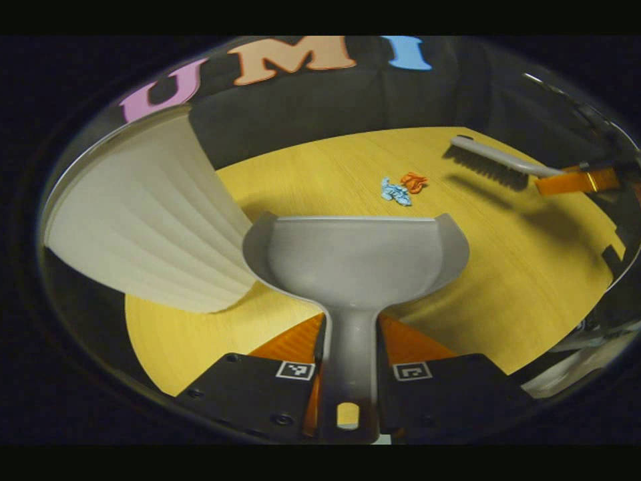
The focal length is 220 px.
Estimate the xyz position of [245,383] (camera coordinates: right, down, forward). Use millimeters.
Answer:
(-31, 58, 57)

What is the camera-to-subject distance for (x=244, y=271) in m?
0.214

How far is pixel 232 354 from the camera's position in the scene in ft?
0.253

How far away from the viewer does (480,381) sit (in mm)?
42

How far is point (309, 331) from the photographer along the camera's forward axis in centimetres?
11.5

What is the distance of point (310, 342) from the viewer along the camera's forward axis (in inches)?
3.98

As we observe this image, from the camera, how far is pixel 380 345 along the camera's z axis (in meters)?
0.096

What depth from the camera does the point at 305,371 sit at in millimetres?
68

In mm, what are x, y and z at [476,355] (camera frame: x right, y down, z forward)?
(64, 57, 59)

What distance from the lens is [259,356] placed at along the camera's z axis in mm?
84

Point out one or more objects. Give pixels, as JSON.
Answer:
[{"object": "wooden desktop", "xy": [515, 267]}, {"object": "white ribbed garbage bin", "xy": [141, 228]}, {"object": "blue paper scrap", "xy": [394, 192]}, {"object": "grey dustpan", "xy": [355, 257]}, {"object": "broom", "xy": [492, 160]}]
